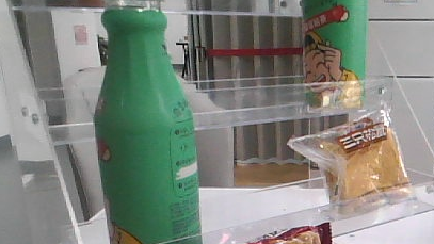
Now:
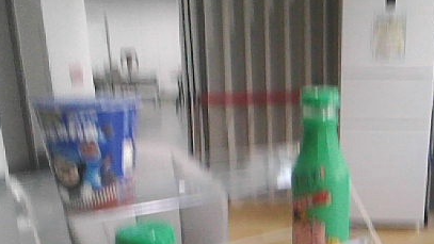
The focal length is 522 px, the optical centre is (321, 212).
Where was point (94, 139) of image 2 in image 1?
out of view
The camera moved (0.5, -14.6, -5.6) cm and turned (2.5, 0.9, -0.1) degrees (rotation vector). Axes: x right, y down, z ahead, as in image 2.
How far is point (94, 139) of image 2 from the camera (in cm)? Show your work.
Match in image 1: out of view, so can't triangulate
Estimated depth ≈ 47.3 cm
